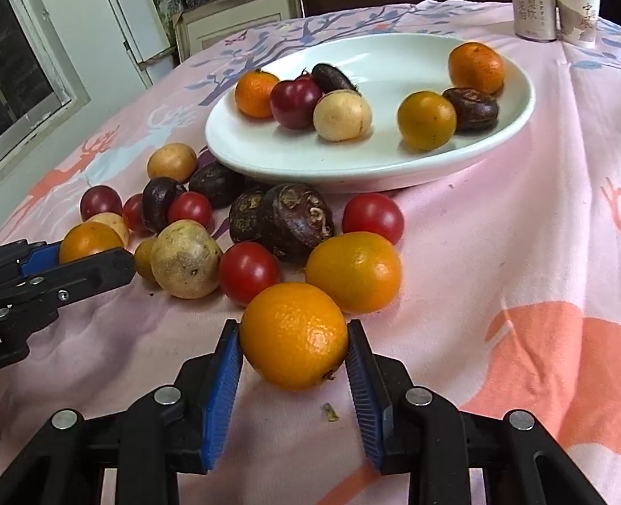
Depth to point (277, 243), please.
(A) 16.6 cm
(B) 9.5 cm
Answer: A
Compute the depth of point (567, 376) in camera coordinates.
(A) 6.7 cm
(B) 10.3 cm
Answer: B
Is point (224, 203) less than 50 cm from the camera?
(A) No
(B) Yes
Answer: B
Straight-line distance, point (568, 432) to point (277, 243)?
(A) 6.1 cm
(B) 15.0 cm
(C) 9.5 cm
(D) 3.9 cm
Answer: B
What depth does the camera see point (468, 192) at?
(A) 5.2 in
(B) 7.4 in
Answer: B
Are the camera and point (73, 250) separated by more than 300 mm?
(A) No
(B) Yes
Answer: A
